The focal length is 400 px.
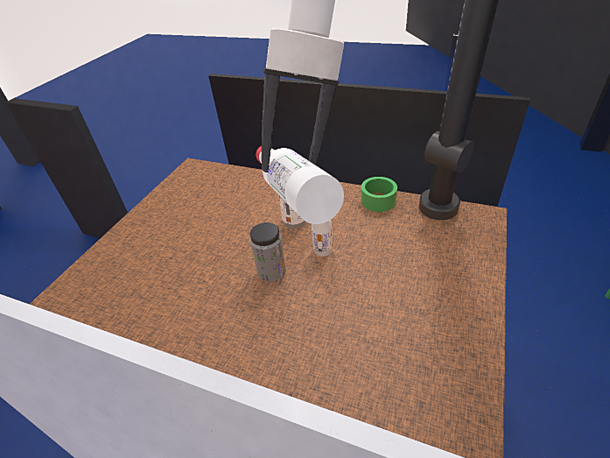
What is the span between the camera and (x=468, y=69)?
2.594ft

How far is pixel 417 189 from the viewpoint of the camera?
138.0 cm

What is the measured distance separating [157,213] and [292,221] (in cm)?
40.5

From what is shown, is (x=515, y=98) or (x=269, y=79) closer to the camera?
(x=269, y=79)

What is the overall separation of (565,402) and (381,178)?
4.055ft

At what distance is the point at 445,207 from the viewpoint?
1.002m

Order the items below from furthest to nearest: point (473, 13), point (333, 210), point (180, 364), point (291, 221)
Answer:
1. point (291, 221)
2. point (473, 13)
3. point (333, 210)
4. point (180, 364)

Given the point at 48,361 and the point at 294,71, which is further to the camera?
the point at 48,361

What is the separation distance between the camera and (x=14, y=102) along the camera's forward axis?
193.6 centimetres

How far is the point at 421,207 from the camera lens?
1.036 m

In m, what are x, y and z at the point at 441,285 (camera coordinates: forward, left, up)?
(0.864, -0.295, -0.123)

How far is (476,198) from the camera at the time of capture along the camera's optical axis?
131.9 cm

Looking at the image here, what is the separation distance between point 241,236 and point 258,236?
20.7 centimetres

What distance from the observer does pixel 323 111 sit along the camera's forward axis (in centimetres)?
53.2

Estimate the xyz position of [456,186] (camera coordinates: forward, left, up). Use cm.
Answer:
(131.8, -50.2, 13.9)

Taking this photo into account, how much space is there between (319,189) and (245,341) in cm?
45.8

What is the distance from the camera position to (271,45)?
47.6 cm
